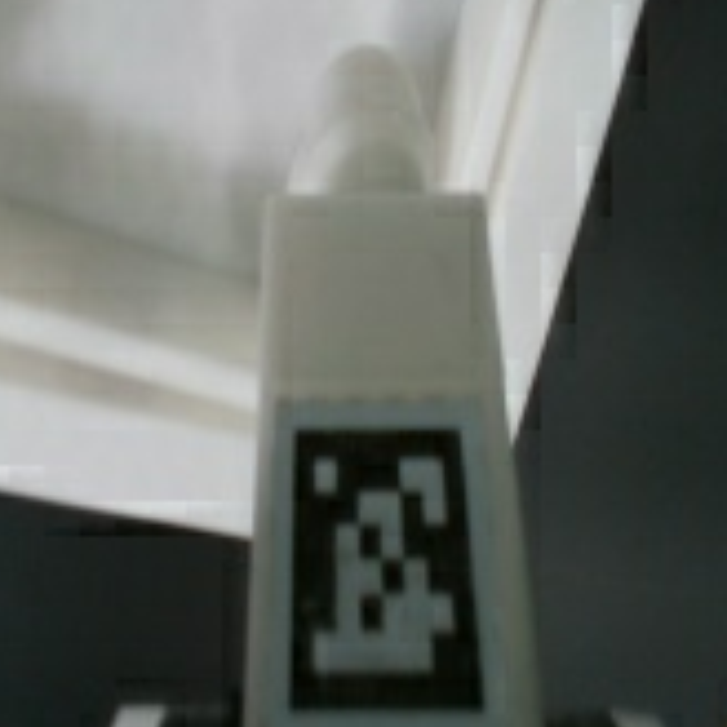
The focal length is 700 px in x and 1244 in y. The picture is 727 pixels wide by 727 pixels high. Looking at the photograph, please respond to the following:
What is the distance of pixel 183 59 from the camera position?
174 millimetres

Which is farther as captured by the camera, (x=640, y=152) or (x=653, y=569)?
(x=653, y=569)

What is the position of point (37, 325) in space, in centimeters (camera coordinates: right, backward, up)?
(-7.8, -16.5, 0.5)

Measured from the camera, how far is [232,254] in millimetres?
193

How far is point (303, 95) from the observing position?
0.180m

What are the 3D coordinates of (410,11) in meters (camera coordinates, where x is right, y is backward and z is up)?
(0.012, -0.177, 0.050)

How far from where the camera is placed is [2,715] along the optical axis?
249mm

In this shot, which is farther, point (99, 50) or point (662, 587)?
point (662, 587)

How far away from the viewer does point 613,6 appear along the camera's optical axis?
0.509 feet

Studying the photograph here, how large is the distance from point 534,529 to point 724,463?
0.066 m

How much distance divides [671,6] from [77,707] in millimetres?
231

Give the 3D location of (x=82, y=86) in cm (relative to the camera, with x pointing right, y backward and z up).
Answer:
(-7.0, -17.2, 3.9)

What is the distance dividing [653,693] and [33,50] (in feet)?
0.845

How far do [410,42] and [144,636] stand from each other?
14.8 cm

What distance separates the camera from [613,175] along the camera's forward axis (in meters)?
0.201

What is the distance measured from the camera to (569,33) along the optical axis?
156 millimetres

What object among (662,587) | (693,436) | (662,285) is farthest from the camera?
(662,587)

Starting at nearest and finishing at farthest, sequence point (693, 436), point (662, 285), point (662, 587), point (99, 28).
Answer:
point (99, 28) → point (662, 285) → point (693, 436) → point (662, 587)

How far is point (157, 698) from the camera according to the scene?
25.5 cm

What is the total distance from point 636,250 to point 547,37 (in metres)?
0.071

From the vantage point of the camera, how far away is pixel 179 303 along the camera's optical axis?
18.2 centimetres

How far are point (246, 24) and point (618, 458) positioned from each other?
0.147m
